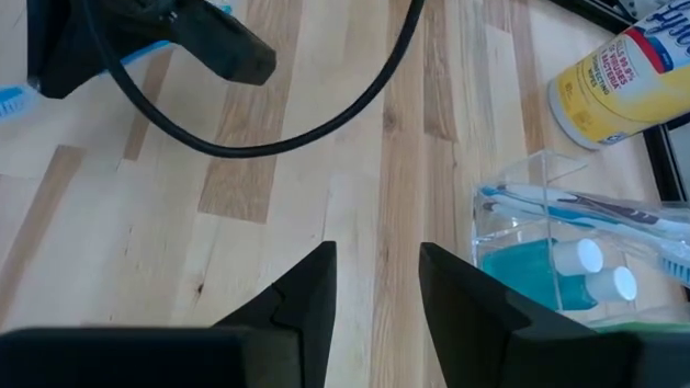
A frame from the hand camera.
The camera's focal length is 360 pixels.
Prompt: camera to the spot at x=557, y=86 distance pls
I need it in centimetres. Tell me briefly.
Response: That's 41.7 centimetres.

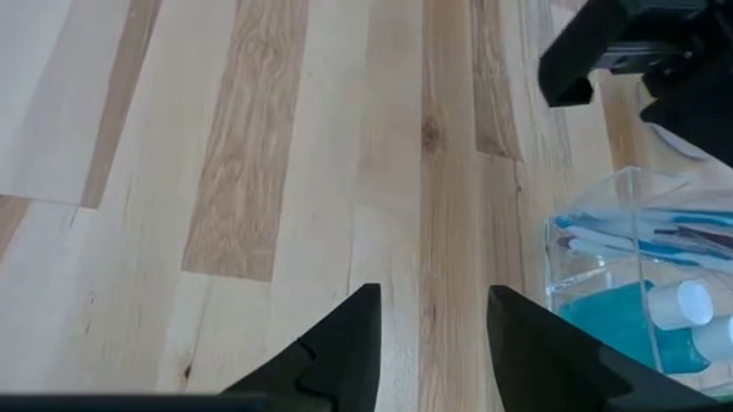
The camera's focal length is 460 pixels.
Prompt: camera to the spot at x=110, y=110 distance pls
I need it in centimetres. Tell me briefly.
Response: That's 25.9 centimetres.

